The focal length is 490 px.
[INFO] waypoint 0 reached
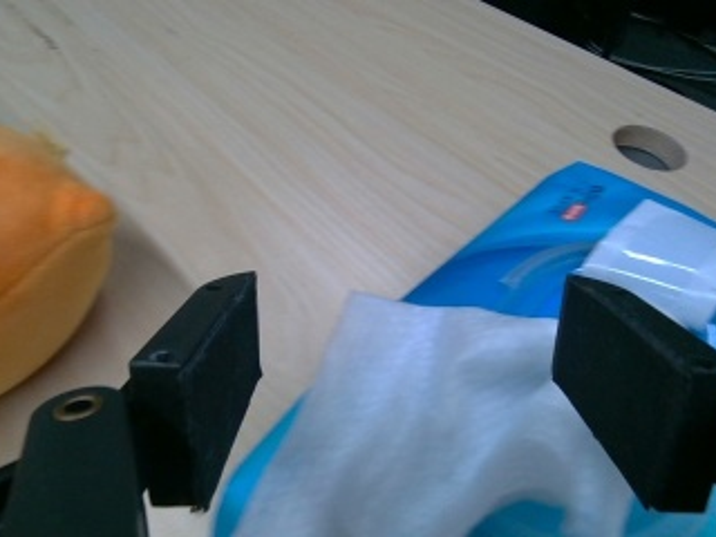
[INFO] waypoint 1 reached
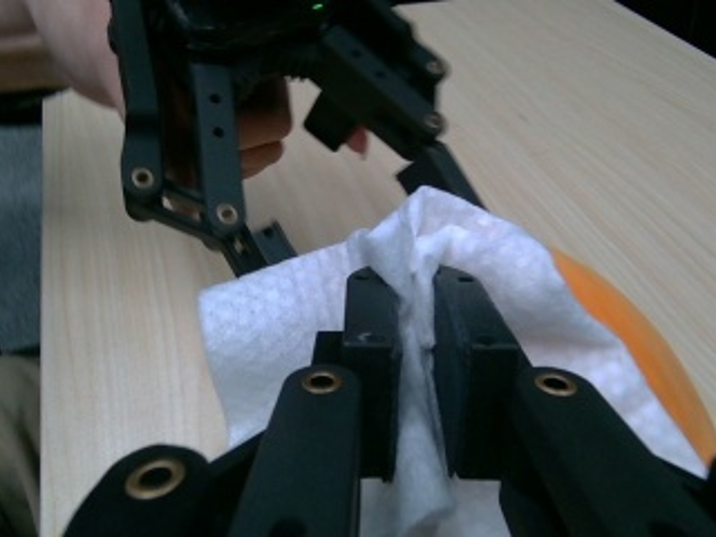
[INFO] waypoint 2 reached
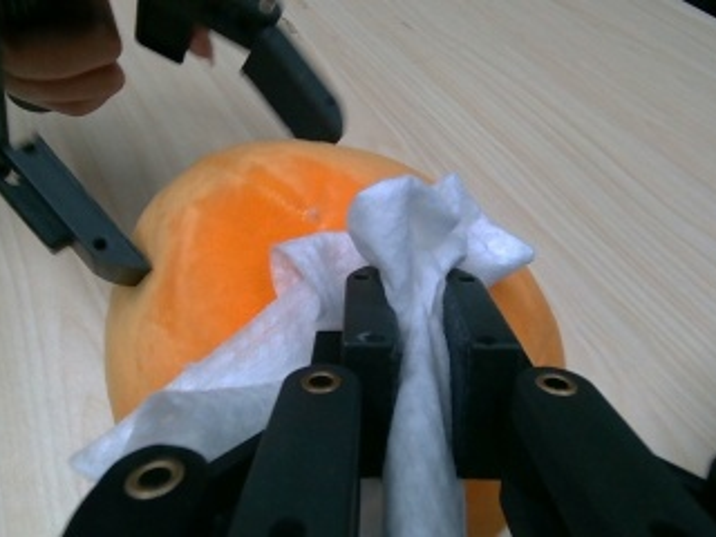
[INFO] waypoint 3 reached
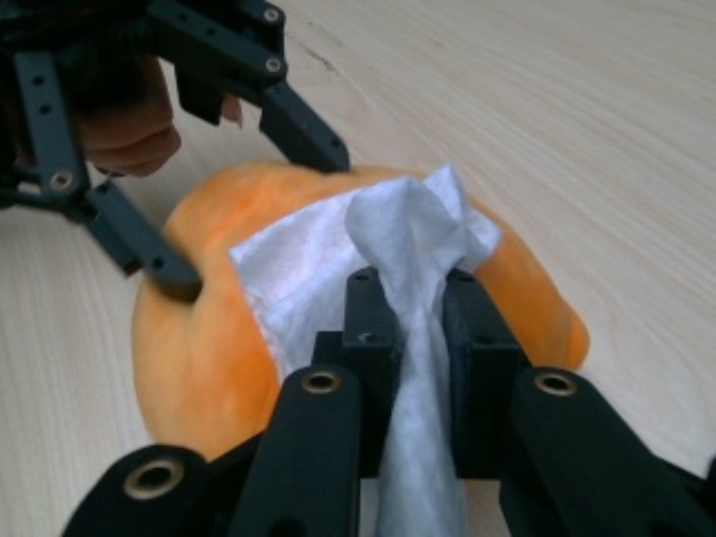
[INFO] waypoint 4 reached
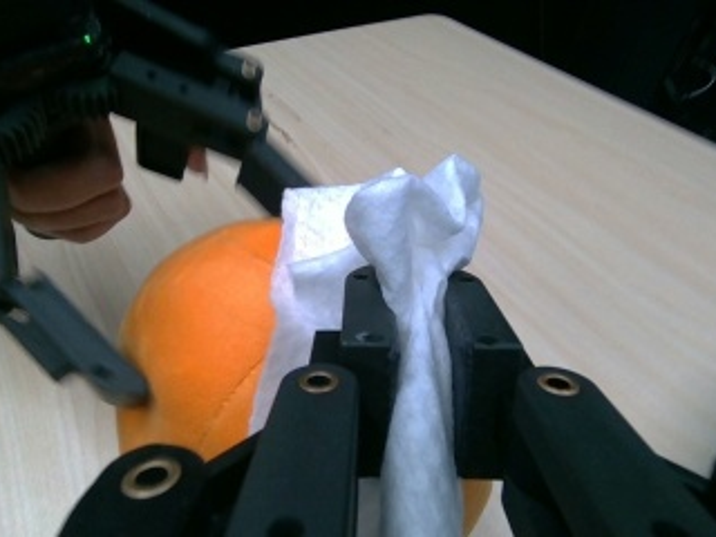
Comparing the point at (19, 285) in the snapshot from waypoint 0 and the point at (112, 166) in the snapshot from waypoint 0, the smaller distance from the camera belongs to the point at (19, 285) in the snapshot from waypoint 0.
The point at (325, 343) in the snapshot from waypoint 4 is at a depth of 0.083 meters.
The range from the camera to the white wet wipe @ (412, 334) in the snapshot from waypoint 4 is 0.086 meters.
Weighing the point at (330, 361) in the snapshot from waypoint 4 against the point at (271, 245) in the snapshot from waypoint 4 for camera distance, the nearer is the point at (330, 361) in the snapshot from waypoint 4.
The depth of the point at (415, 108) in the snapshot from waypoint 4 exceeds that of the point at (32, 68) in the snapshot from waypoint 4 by 0.320 meters.
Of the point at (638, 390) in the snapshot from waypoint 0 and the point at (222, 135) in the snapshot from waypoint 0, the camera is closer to the point at (638, 390) in the snapshot from waypoint 0.
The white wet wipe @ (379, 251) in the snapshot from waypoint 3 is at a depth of 0.095 meters.
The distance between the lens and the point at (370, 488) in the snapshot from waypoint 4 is 0.078 meters.
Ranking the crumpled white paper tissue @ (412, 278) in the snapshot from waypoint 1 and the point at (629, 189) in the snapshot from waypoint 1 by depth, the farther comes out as the point at (629, 189) in the snapshot from waypoint 1.
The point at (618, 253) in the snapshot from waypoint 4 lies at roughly 0.326 meters from the camera.
